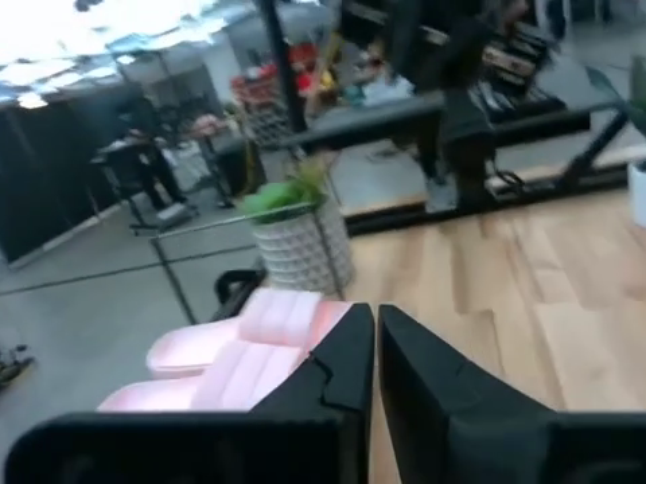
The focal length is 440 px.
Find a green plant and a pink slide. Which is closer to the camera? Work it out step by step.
Green plant: pixel (279, 195), depth ~ 60.8 cm
Pink slide: pixel (225, 362), depth ~ 36.8 cm
Depths: 36.8 < 60.8
Closer: pink slide
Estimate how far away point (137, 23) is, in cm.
421.6
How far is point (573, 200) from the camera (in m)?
0.65
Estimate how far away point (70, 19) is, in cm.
407.6
